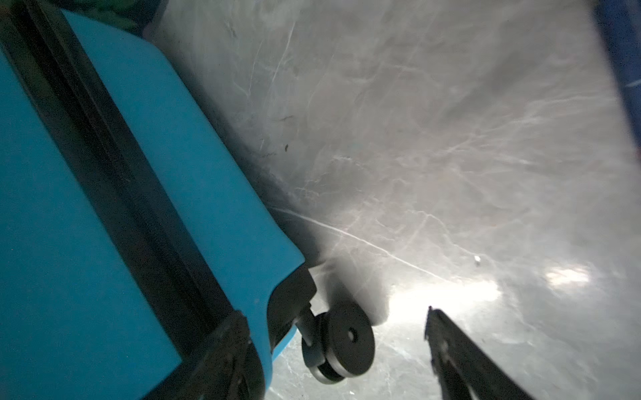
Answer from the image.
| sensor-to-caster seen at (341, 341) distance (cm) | 19.5 |
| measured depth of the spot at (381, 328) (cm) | 22.8 |
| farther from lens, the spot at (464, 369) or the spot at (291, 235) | spot at (291, 235) |
